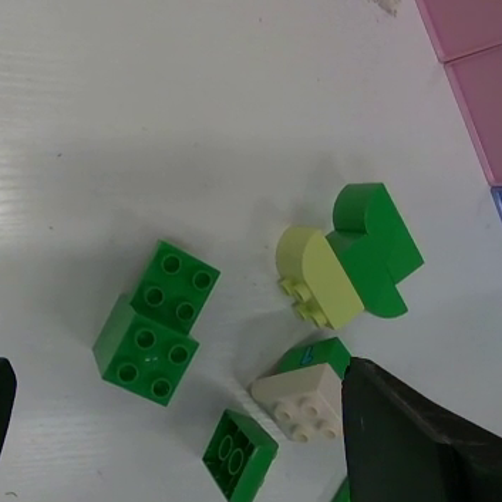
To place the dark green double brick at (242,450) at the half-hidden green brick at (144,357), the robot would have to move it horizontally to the left in the image.
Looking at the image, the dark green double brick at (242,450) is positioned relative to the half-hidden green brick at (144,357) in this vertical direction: down.
